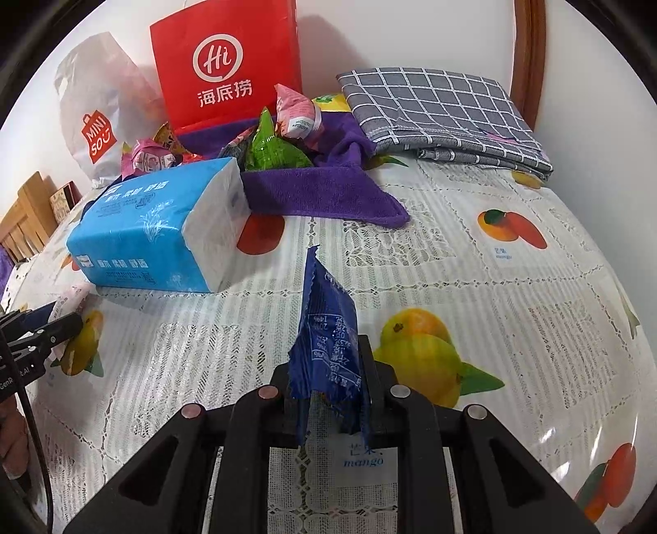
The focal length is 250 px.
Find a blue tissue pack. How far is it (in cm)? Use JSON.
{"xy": [167, 229], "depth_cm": 11.3}
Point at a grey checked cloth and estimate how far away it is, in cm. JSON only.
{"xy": [446, 116], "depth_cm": 29.8}
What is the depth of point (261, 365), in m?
0.122
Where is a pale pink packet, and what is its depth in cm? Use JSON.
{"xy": [297, 113], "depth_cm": 21.5}
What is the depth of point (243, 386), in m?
0.113
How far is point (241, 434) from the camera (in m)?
0.057
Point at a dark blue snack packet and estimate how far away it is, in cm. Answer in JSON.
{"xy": [325, 362], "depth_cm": 8.0}
